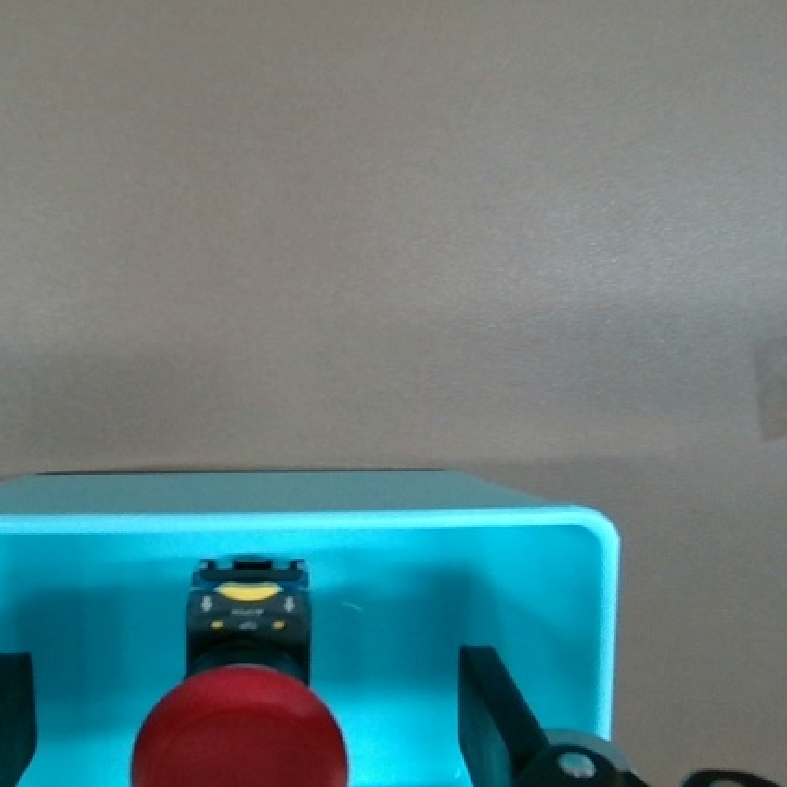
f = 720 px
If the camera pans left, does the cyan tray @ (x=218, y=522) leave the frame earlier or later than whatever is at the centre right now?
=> later
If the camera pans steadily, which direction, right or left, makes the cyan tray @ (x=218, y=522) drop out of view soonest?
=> right
